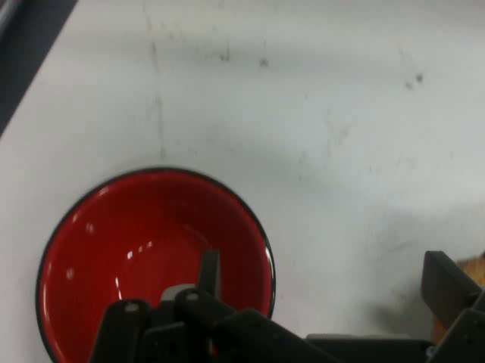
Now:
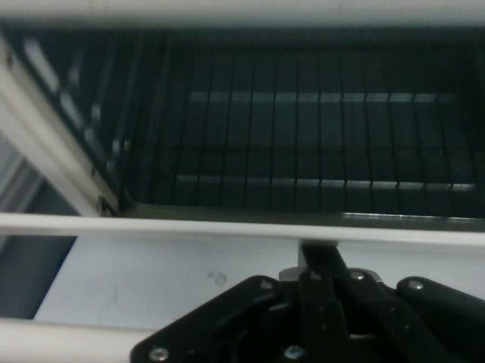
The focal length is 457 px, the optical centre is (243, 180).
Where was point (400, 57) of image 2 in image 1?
out of view
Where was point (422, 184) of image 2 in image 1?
out of view
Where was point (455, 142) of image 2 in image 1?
out of view
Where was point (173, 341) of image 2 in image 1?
on the gripper
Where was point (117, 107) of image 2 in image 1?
out of view
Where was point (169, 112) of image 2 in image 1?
out of view
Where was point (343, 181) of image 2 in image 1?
out of view
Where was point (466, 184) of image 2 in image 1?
out of view
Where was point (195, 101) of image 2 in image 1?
out of view
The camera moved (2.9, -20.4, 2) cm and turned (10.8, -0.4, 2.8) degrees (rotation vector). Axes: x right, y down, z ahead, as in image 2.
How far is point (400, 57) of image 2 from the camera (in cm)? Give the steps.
Match in image 1: out of view, so can't triangulate
Depth ≈ 53.4 cm
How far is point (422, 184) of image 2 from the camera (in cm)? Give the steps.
Match in image 1: out of view, so can't triangulate
Depth ≈ 45.8 cm
